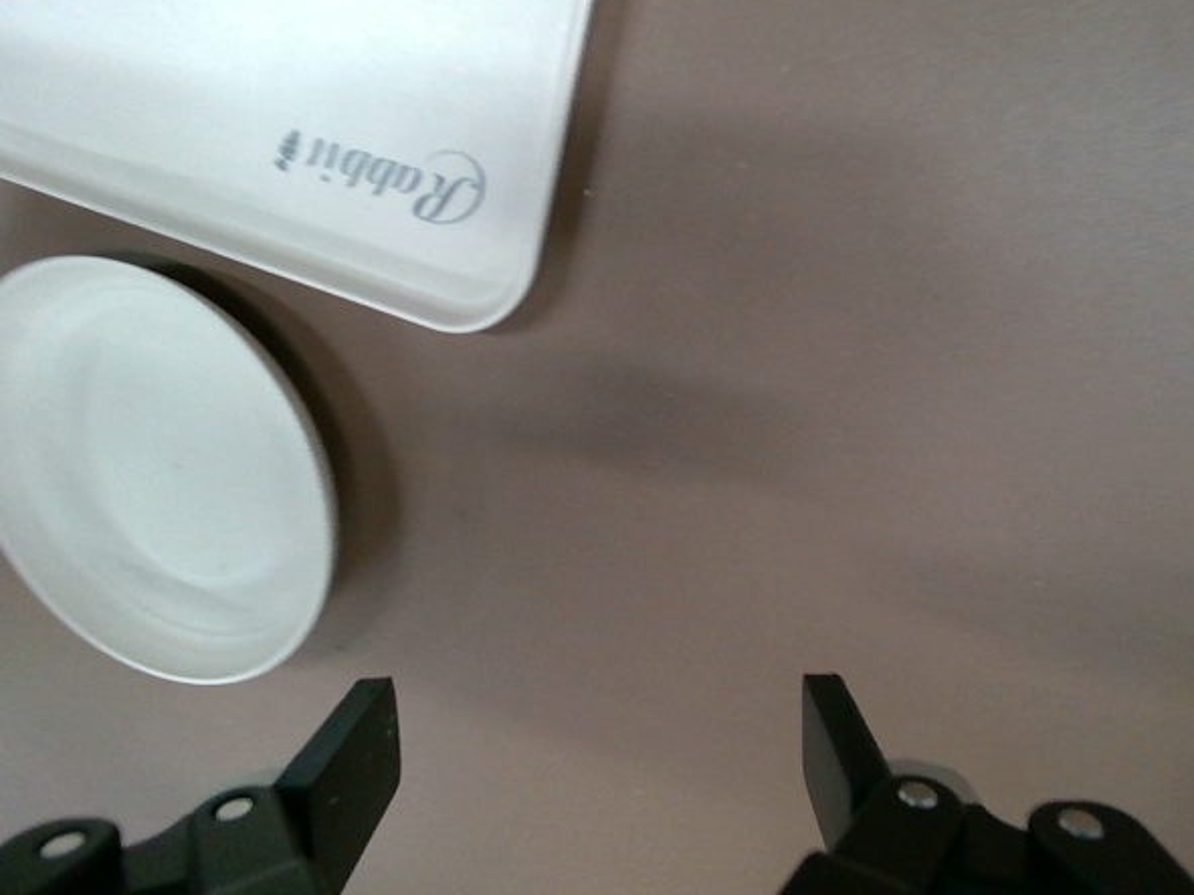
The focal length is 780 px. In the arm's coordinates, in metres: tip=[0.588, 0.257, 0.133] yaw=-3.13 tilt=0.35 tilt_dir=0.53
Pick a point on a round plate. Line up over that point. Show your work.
Round plate: at (168, 512)
Where the gripper would land: (729, 474)
Offset right in the image ≈ -0.267 m
Offset up in the image ≈ -0.042 m
Image right, in the arm's axes = (cos(yaw), sin(yaw)) = (cos(-3.13), sin(-3.13)) = (-1.000, -0.012)
Image up, in the arm's axes = (-sin(yaw), cos(yaw)) = (0.012, -1.000)
Move = offset right × image right + offset up × image up = -0.267 × (-1.000, -0.012) + (-0.042) × (0.012, -1.000) = (0.266, 0.045) m
New position = tip + move = (0.588, 0.257) + (0.266, 0.045) = (0.854, 0.302) m
Length of the move = √(0.266² + 0.045²) = 0.270 m
Lined up to begin with (within 0.02 m)? 0.270 ≥ 0.02, so no
